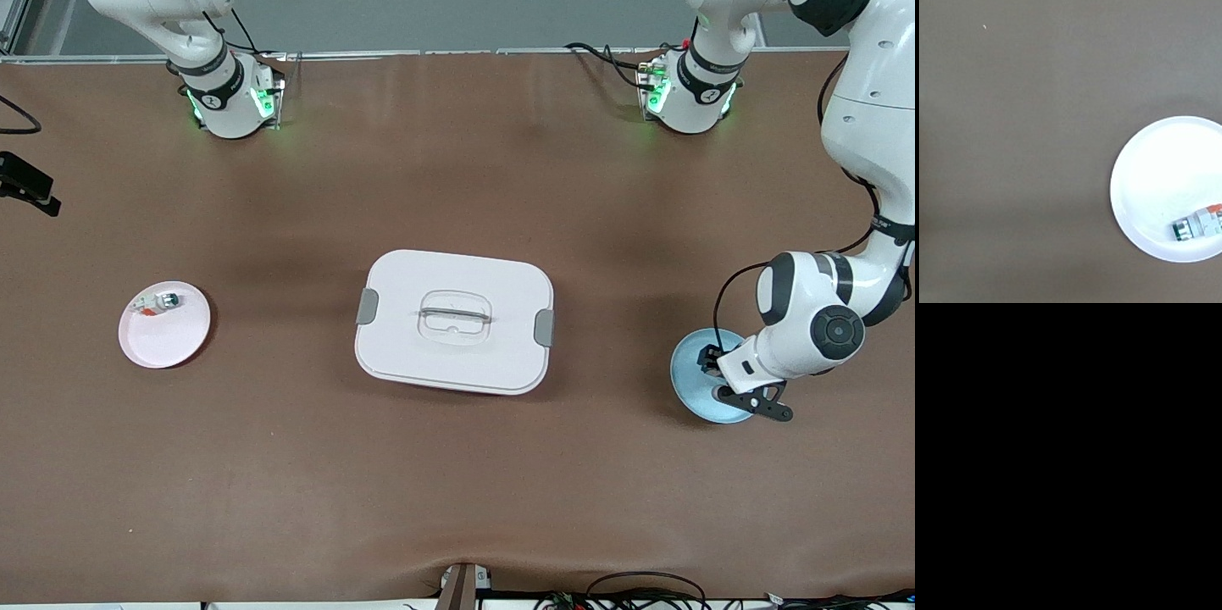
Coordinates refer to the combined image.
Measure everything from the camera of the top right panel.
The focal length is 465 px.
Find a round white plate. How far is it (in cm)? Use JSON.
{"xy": [1168, 168], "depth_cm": 58.6}
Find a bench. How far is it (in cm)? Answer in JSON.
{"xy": [1114, 18], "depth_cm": 56.9}
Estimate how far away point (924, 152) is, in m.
0.596
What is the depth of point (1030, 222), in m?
0.606
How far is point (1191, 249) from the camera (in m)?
0.595
